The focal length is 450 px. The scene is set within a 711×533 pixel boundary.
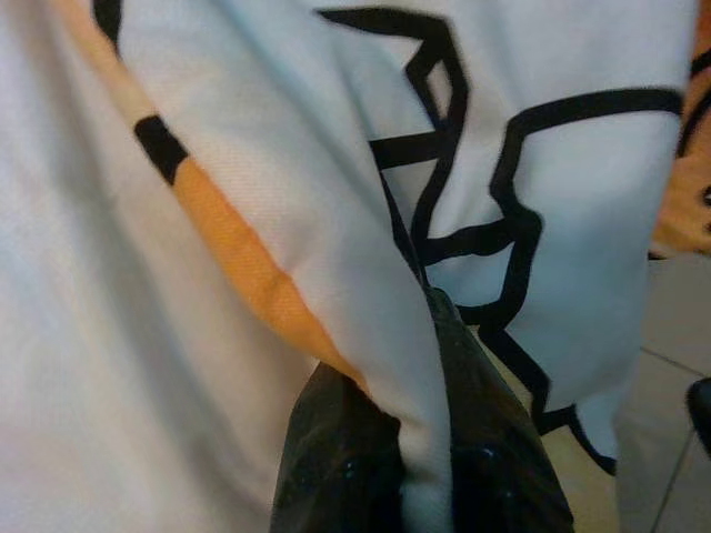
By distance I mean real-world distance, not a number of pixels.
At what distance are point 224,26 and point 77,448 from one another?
0.09 m

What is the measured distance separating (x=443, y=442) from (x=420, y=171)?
6.1 cm

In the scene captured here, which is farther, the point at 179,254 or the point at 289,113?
the point at 179,254

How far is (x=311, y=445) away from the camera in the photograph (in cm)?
6.0

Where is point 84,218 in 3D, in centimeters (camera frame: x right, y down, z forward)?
(-5.7, -1.0, 9.2)

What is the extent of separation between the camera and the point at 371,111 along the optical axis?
0.304 feet

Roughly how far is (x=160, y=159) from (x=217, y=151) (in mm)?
15

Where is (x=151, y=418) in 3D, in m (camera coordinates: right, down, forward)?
(-0.043, 0.031, 0.092)

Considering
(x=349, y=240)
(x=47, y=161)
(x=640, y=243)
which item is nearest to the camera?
(x=349, y=240)

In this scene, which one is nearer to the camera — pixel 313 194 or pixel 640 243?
pixel 313 194

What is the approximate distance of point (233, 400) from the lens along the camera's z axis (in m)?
0.09

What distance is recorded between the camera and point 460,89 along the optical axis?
0.10 meters

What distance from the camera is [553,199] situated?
4.11 inches

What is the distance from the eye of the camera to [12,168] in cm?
8.9

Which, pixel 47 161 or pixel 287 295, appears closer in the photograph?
pixel 287 295

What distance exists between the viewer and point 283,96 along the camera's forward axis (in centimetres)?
7.1

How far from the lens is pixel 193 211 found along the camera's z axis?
68mm

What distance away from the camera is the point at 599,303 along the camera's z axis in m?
0.11

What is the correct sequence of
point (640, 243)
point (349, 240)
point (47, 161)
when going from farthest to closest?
1. point (640, 243)
2. point (47, 161)
3. point (349, 240)

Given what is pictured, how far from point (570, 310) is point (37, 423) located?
12.2 cm

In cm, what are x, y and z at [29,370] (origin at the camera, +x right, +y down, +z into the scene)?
(-6.8, 2.1, 9.2)

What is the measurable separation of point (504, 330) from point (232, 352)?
0.209 ft

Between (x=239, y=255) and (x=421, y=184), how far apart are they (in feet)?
0.17
